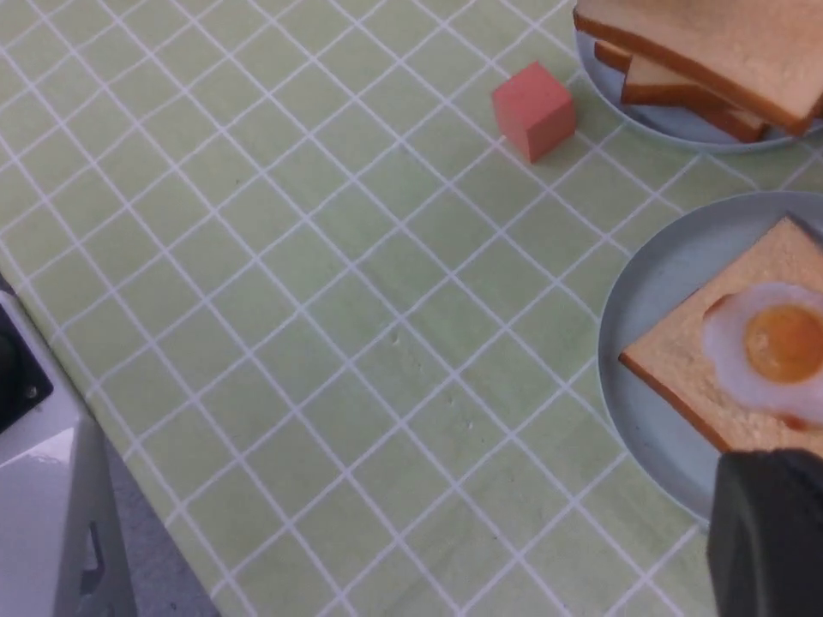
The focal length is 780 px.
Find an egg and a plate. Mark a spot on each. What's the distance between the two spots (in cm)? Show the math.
Egg: pixel (790, 347), depth ≈ 38.3 cm
Plate: pixel (648, 284), depth ≈ 42.9 cm
Gap across the image ≈ 6.7 cm
Depth gap = 42.9 - 38.3 = 4.6 cm
Straight-line distance = √(gap across the image² + depth gap²) = √(6.7² + 4.6²) = 8.1 cm
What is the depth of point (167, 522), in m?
0.426
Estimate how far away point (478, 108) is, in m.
0.496
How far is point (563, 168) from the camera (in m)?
0.469
